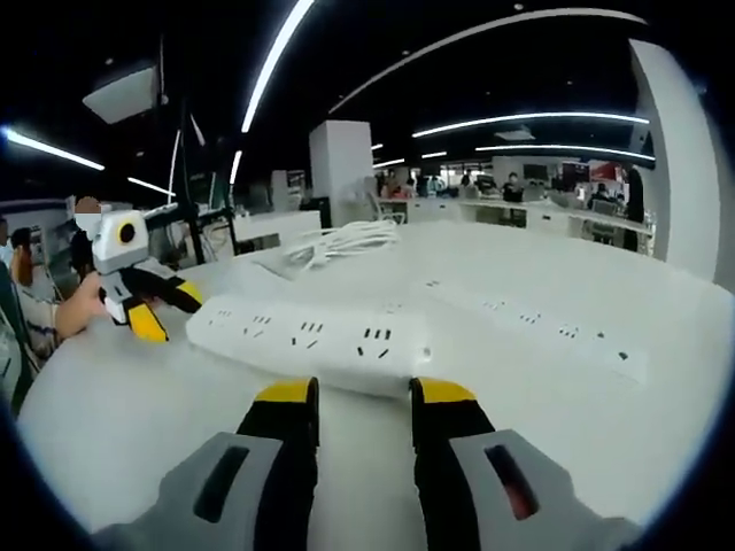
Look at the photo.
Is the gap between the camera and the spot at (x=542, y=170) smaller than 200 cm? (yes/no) No
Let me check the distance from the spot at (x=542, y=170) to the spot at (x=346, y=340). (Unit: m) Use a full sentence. The vector from the spot at (x=542, y=170) to the spot at (x=346, y=340) has a length of 5.255 m.
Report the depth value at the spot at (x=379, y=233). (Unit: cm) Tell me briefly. The spot at (x=379, y=233) is at a depth of 45.5 cm.
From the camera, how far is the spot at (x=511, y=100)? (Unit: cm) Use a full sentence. Relative to the camera, the spot at (x=511, y=100) sits at a depth of 263.6 cm.
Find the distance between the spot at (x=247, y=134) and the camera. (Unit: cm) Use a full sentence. The z-distance from the camera to the spot at (x=247, y=134) is 392.2 cm.
